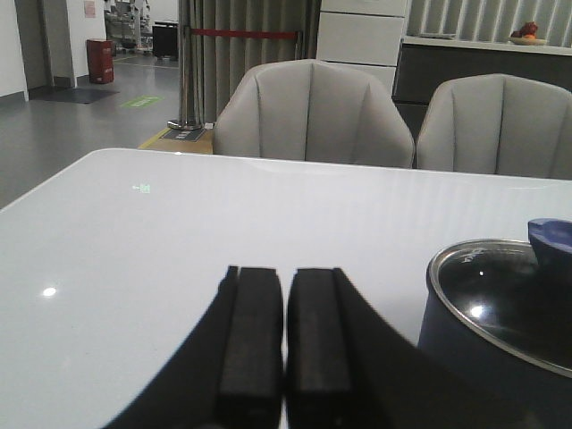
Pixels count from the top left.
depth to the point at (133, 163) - 793 millimetres
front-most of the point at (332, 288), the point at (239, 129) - The point at (332, 288)
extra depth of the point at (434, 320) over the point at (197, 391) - 248 millimetres
